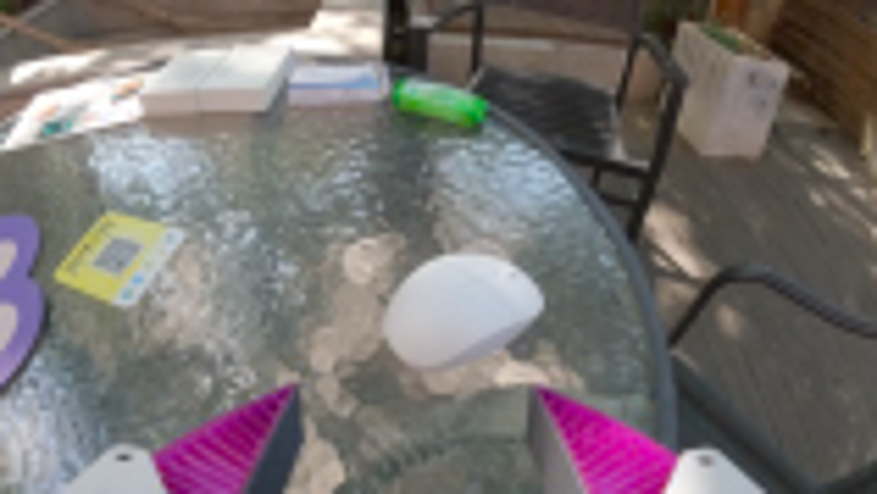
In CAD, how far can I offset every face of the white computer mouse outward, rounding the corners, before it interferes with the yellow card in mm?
~165 millimetres.
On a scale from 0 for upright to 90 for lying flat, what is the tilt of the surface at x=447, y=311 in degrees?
~52 degrees.
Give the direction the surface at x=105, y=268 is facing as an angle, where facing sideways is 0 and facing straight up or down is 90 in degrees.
~90 degrees.
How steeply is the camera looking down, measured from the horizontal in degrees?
~43 degrees.
